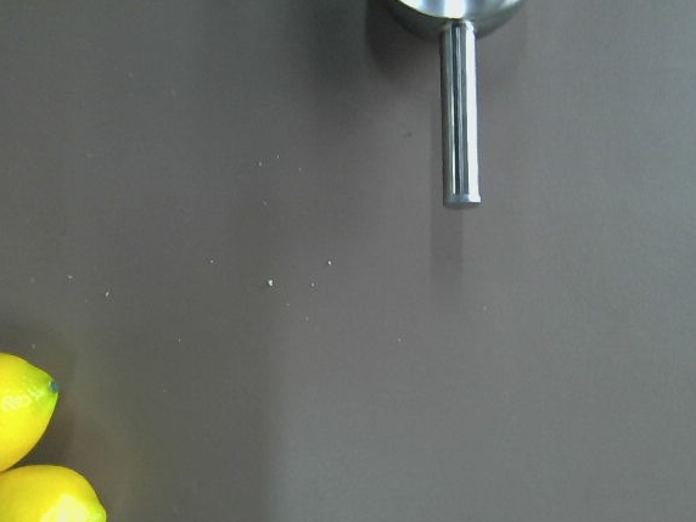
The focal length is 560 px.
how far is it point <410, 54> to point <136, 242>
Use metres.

Point <410, 54> and point <136, 242> sit about 0.199 metres from each other.

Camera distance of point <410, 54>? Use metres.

The camera sees point <410, 54> at a depth of 0.338 metres.

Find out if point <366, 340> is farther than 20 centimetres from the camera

yes

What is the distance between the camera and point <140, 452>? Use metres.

In camera coordinates, point <140, 452> has a depth of 0.333 metres.

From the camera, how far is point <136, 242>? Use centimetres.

Point <136, 242> lies at roughly 33.5 centimetres from the camera.

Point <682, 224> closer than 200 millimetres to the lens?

no

